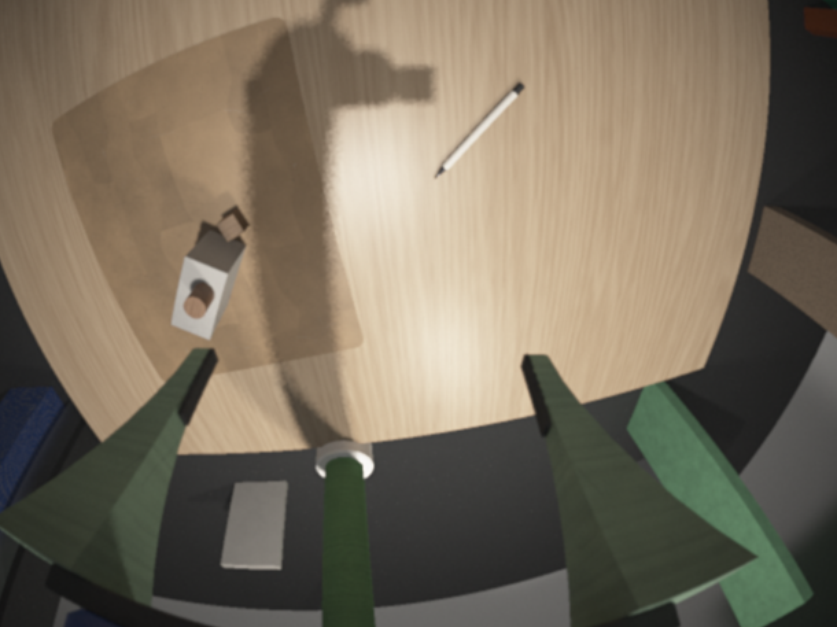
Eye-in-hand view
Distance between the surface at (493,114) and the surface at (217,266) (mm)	302
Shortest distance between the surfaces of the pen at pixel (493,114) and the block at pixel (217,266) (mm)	209
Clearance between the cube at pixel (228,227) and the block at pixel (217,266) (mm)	5
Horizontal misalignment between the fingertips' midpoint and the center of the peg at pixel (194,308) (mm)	179
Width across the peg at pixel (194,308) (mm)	23
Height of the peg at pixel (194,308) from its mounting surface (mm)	28
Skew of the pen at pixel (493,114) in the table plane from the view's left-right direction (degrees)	48
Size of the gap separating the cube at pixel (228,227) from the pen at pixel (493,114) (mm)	197
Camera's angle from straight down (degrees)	33
